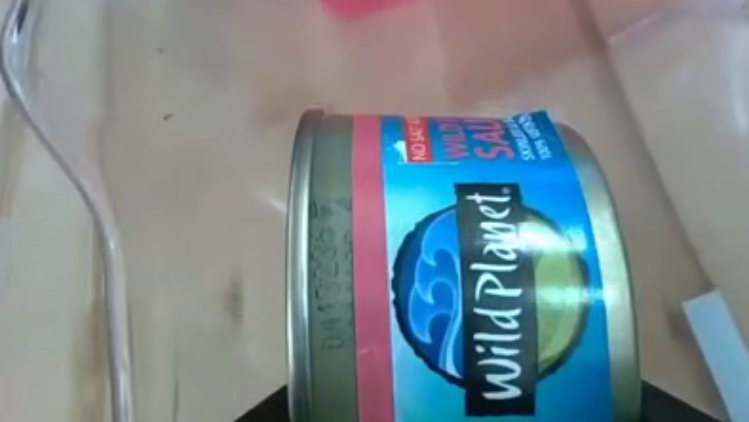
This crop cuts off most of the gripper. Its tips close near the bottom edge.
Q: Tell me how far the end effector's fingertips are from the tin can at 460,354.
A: 35 millimetres
